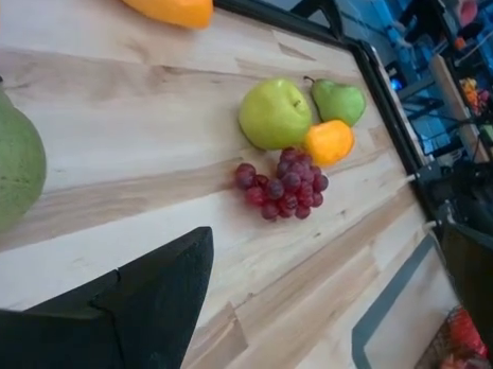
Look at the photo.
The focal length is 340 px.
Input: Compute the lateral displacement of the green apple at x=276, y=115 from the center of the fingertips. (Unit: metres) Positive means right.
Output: -0.032
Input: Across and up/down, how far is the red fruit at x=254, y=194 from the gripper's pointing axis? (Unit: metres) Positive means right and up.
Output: (-0.051, -0.067)
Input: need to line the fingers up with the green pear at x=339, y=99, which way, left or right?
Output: right
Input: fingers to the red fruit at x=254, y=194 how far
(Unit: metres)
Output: 0.223
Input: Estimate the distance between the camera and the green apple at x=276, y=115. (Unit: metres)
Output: 0.353
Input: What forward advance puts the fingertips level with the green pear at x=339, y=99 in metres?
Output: 0.416
